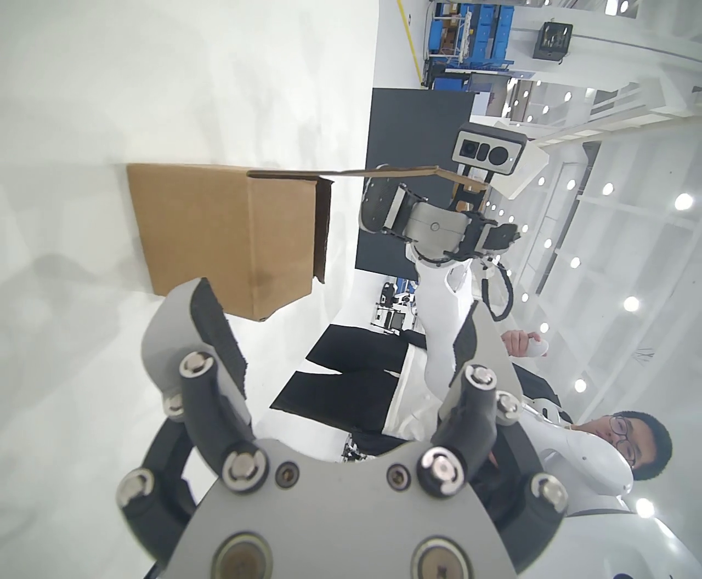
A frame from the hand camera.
the spot at pixel x=261, y=448 distance from viewpoint = 6.3 centimeters
more distant of the spot at pixel x=457, y=399 / the carton at x=219, y=229 = the carton at x=219, y=229
the spot at pixel x=609, y=281 distance from viewpoint = 545.7 centimeters
viewer distance to the spot at pixel x=340, y=393 = 88.9 centimeters
